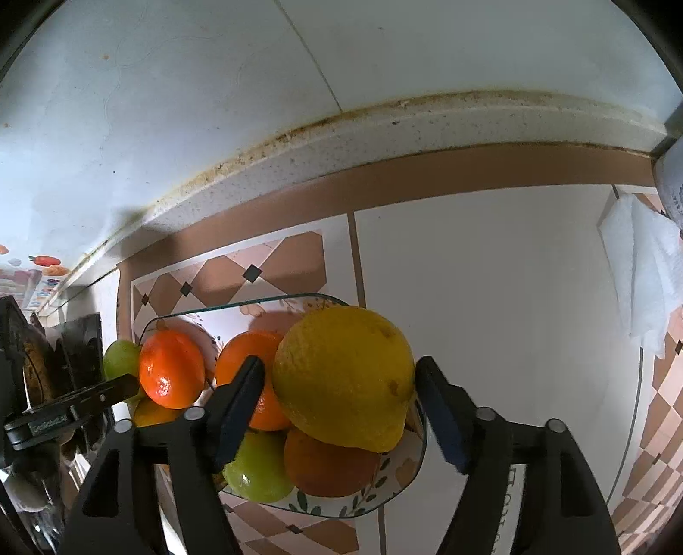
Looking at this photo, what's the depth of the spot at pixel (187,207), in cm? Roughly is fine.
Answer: 20 cm
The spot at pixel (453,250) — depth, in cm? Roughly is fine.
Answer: 16 cm
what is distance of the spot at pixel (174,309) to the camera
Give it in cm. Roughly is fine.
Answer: 23 cm
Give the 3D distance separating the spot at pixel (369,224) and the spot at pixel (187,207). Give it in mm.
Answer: 153 mm
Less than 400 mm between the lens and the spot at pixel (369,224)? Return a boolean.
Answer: true
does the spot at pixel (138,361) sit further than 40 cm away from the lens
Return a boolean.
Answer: false
